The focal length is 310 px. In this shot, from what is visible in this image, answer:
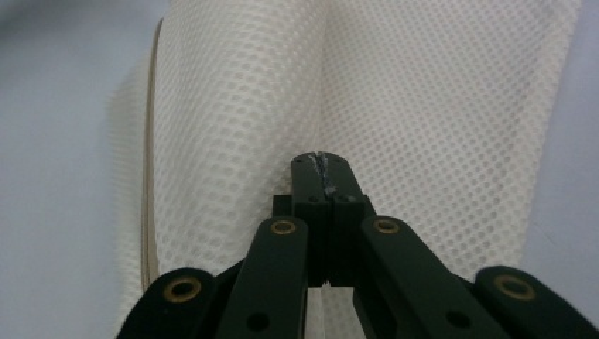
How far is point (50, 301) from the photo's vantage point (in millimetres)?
173

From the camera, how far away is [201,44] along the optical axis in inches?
5.43

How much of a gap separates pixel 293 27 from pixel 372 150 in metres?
0.069

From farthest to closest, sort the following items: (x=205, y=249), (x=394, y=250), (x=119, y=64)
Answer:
(x=119, y=64), (x=205, y=249), (x=394, y=250)

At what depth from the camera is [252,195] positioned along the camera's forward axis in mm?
106

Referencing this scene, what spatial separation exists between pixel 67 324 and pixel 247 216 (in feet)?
0.465

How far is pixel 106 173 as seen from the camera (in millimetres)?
197

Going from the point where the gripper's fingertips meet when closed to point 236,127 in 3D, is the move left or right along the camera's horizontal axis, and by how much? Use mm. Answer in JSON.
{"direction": "left", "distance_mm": 32}

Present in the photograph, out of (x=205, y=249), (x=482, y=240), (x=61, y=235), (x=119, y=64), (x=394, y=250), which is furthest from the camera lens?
(x=119, y=64)

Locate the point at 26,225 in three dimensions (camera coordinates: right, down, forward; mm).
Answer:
(-178, 37, 199)

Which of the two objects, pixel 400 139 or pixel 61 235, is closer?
pixel 400 139

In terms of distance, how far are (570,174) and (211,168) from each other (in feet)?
0.488

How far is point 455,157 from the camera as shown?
144mm

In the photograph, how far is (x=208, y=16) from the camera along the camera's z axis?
0.467ft

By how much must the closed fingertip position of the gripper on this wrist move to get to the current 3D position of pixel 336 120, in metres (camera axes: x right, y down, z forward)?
(0.012, -0.033, 0.055)

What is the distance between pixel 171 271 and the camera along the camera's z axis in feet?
0.201

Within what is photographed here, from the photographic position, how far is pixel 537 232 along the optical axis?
126 millimetres

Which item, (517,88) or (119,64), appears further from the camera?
(119,64)

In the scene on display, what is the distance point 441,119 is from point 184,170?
0.403 feet

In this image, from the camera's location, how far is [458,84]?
0.516ft

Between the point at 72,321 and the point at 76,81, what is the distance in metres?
0.177

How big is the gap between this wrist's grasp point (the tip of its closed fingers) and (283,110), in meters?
0.034

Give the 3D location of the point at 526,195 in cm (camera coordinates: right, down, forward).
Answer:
(9.8, 1.1, 13.1)

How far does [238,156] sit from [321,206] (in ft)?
0.145

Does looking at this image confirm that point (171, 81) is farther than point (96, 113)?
No

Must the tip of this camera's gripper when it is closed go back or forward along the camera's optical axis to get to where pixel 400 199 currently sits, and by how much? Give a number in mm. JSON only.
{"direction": "forward", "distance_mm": 31}

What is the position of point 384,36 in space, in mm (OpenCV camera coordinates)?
(50, -78, 179)
